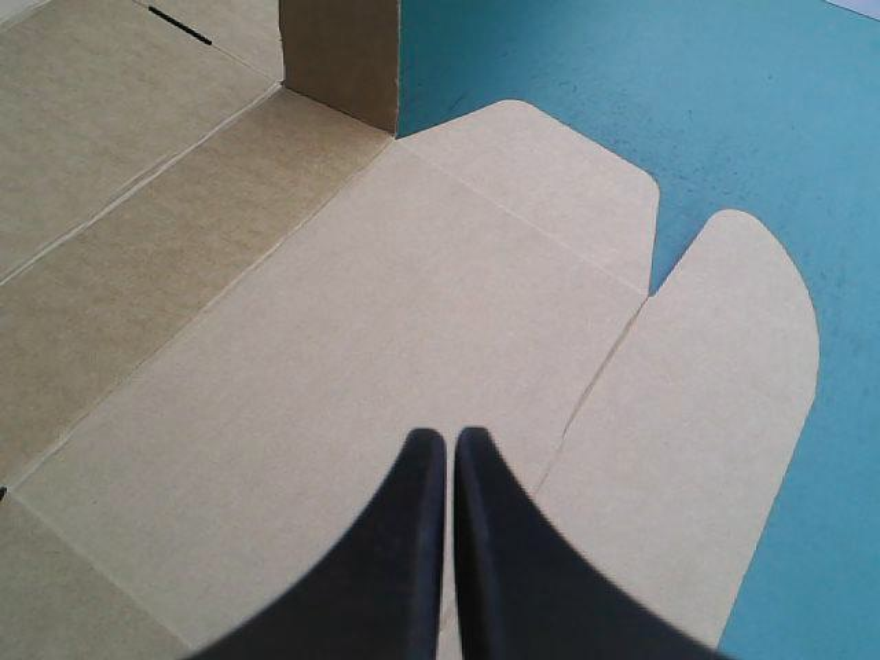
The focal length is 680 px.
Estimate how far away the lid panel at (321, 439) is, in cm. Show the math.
True size ≈ 27.9 cm
Edges: (140, 601), (549, 237)
Size in pixels = √((549 − 140)² + (601 − 237)²) = 548 px
Depth = focal length × true size ÷ size in pixels = 680 × 27.9 ÷ 548 = 34.6 cm
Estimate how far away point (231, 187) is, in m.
0.40
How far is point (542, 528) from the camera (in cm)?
8.6
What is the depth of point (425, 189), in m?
0.42
